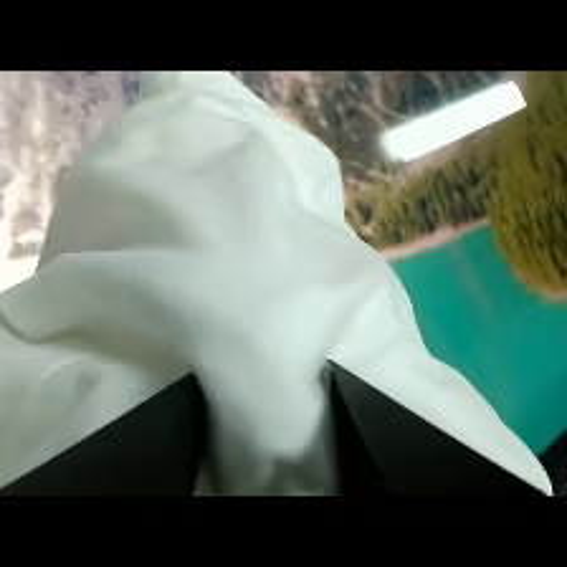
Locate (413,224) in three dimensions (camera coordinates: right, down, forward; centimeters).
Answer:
(15.6, -7.3, 63.5)

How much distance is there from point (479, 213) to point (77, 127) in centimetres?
43.7

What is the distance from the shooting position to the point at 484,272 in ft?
2.196

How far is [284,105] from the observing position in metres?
0.590

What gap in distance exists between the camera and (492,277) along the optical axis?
0.673m

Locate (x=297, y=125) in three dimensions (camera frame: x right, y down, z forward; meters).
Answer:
(0.032, -0.164, 0.592)

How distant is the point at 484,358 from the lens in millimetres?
649

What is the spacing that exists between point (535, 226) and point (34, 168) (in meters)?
0.555

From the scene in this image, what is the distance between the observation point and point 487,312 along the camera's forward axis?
2.170ft

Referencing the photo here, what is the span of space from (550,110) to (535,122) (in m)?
0.038

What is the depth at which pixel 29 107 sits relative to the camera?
484 mm

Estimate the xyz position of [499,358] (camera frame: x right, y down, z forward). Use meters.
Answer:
(0.255, 0.070, 0.658)

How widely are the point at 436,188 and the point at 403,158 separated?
51mm

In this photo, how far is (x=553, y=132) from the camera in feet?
2.482

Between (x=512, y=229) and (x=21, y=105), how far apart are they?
1.741 ft

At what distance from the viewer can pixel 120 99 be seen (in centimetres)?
51.8

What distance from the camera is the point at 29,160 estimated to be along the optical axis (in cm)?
47.4

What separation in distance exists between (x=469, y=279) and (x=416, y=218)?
0.299 ft
